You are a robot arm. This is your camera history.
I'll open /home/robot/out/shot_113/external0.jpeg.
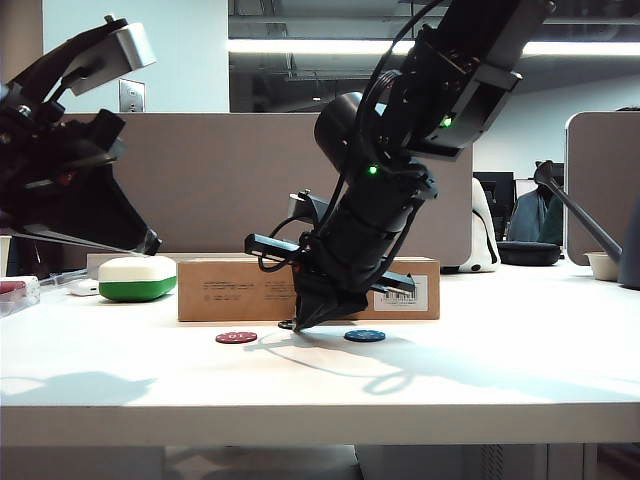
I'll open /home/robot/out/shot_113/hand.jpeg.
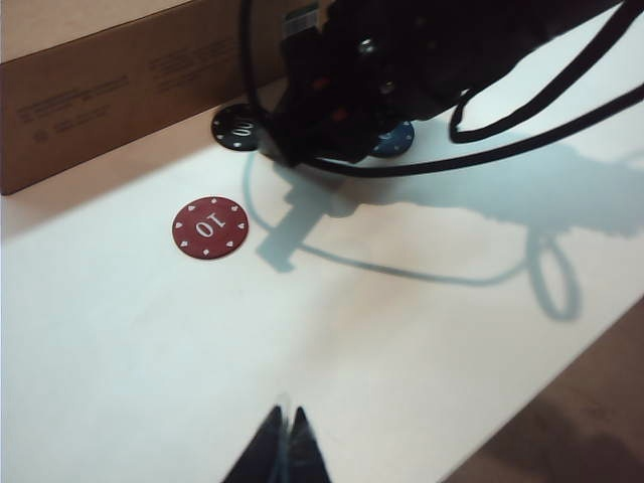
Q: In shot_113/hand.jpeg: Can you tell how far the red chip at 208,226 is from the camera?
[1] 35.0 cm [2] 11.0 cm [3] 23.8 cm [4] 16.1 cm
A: 3
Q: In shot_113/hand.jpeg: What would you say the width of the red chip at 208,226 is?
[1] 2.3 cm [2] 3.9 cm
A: 2
